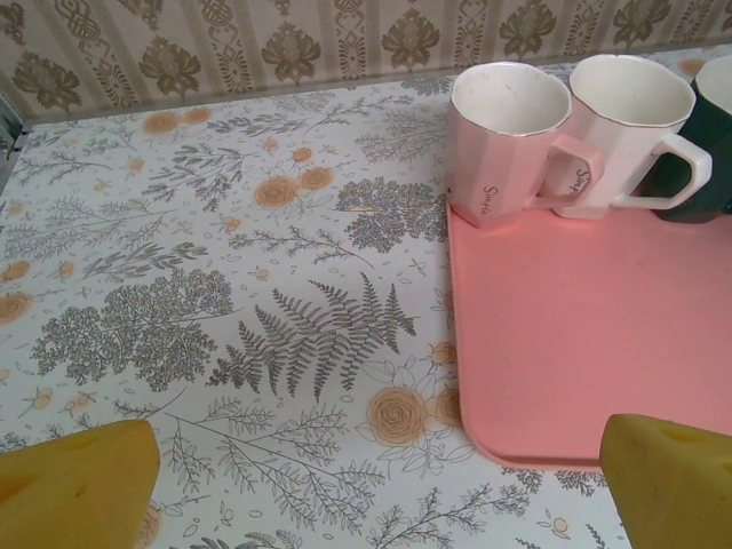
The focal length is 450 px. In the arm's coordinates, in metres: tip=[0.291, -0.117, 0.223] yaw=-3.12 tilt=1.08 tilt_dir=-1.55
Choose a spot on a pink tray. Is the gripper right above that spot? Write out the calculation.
Pink tray: pixel (588, 320)
Going straight down, the gripper lands at: (384, 540)
Offset right in the picture: about 0.157 m
Offset up in the picture: about 0.140 m
Picture right, in the arm's axes = (cos(yaw), sin(yaw)) = (cos(-3.12), sin(-3.12)) = (-1.000, -0.022)
Picture up, in the arm's axes = (-sin(yaw), cos(yaw)) = (0.022, -1.000)
Move = offset right * picture right + offset up * picture up = 0.157 * (-1.000, -0.022) + 0.140 * (0.022, -1.000) = (-0.154, -0.143) m
Target = tip + move = (0.291, -0.117) + (-0.154, -0.143) = (0.137, -0.260) m
Length of the move = sqrt((-0.154)^2 + (-0.143)^2) = 0.210 m
Lined up (within 0.02 m)? 0.210 >= 0.02, so no
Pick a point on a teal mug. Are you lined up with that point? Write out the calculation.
Teal mug: pixel (707, 128)
Going straight down, the gripper lands at: (384, 540)
Offset right in the picture: about 0.229 m
Offset up in the picture: about 0.230 m
Picture right, in the arm's axes = (cos(yaw), sin(yaw)) = (cos(-3.12), sin(-3.12)) = (-1.000, -0.022)
Picture up, in the arm's axes = (-sin(yaw), cos(yaw)) = (0.022, -1.000)
Move = offset right * picture right + offset up * picture up = 0.229 * (-1.000, -0.022) + 0.230 * (0.022, -1.000) = (-0.224, -0.235) m
Target = tip + move = (0.291, -0.117) + (-0.224, -0.235) = (0.067, -0.352) m
Length of the move = sqrt((-0.224)^2 + (-0.235)^2) = 0.325 m
Lined up (within 0.02 m)? 0.325 >= 0.02, so no
